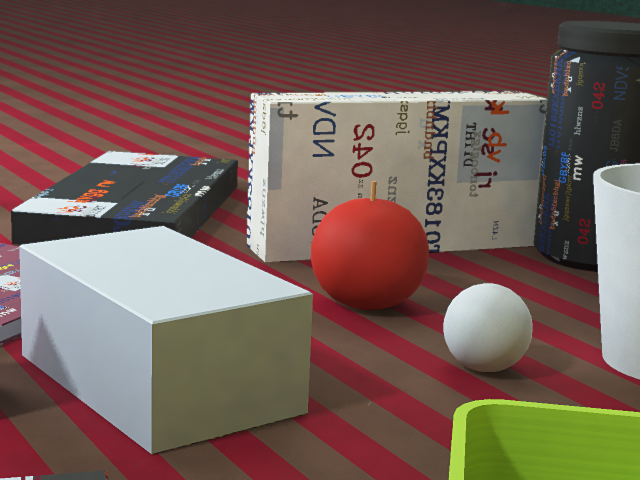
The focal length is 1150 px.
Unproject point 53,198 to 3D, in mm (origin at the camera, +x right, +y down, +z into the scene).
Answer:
(-165, -26, 715)

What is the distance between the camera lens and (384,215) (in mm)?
578

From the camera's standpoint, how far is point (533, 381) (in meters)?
0.513

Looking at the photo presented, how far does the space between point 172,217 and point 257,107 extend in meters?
0.082

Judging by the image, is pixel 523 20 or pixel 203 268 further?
pixel 523 20

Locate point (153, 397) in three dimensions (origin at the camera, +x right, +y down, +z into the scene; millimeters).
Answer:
(-61, 57, 419)

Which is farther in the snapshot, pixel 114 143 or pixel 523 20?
pixel 523 20

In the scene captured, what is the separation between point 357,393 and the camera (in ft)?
1.610

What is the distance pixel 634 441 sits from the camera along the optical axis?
0.379m

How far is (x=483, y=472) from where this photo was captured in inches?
15.27

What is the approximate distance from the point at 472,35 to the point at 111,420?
6.388ft

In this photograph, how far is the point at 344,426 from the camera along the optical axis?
18.01 inches

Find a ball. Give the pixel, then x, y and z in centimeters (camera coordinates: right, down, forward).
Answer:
(488,327), at (7.3, 3.8, 50.0)

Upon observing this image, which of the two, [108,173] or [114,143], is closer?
[108,173]

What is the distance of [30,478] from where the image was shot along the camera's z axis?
1.142 feet

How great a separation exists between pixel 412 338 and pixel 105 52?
125.4 cm

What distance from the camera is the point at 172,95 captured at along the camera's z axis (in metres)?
1.316

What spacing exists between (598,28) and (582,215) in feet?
0.354
